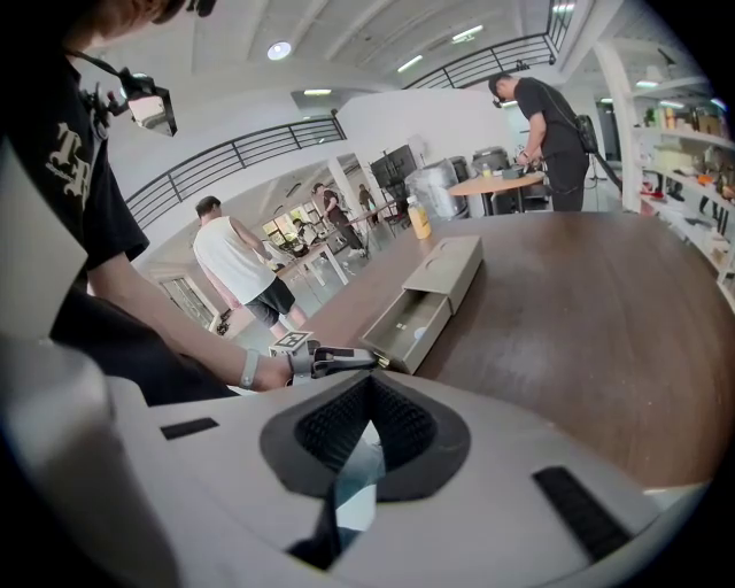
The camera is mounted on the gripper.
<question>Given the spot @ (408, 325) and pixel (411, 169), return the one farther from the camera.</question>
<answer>Pixel (411, 169) lies farther out.</answer>
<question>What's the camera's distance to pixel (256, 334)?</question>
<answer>Roughly 272 cm.</answer>
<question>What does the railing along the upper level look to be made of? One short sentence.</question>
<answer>It looks like dark painted metal.</answer>
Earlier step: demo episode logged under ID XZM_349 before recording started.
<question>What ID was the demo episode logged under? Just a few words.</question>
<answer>Episode ID XZM_349</answer>
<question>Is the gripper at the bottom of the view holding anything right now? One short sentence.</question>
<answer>No, its jaws don't appear to be holding anything.</answer>
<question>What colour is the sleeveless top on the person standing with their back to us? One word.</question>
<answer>White</answer>
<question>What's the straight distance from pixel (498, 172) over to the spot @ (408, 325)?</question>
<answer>It's about 216 cm.</answer>
